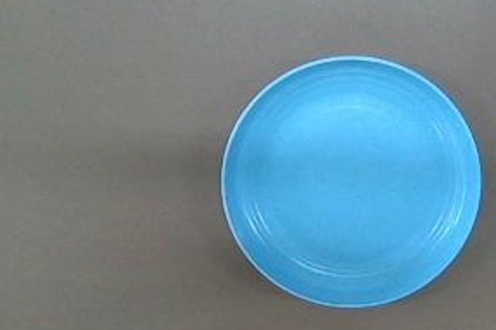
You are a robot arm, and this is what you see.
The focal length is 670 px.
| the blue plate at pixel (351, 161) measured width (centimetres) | 19.6 |
